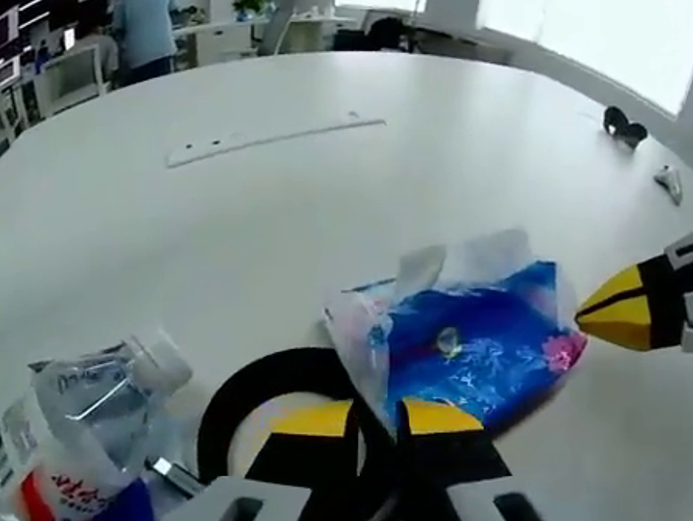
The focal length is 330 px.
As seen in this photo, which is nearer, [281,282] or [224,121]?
[281,282]

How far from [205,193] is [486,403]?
27.8 centimetres

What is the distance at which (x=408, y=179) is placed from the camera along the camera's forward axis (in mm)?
319

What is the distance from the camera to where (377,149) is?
36.1 cm

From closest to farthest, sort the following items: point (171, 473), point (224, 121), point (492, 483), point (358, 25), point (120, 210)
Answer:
point (492, 483), point (171, 473), point (120, 210), point (224, 121), point (358, 25)

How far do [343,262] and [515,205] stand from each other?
20.0 cm

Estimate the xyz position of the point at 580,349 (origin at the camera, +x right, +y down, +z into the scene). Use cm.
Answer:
(13.8, 5.3, 15.4)

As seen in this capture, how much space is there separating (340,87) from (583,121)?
69.4 cm

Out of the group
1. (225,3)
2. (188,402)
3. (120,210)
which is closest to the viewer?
(188,402)

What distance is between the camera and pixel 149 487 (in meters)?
0.107

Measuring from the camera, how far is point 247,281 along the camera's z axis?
0.690 ft

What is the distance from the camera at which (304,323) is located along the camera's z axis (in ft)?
0.626

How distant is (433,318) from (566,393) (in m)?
0.109

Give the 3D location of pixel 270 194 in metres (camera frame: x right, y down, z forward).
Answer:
(-0.068, -0.058, 0.283)

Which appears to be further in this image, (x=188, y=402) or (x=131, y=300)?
(x=131, y=300)

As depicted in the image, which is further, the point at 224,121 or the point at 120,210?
the point at 224,121

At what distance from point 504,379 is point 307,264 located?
14.5 centimetres

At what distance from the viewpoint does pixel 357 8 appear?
9.844 ft

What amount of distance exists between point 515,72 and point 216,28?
7.981ft

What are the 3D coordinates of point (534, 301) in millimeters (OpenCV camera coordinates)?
(109, 24, 169)

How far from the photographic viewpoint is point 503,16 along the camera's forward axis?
1.839 meters

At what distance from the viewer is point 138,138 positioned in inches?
14.75

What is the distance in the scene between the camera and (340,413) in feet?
0.319
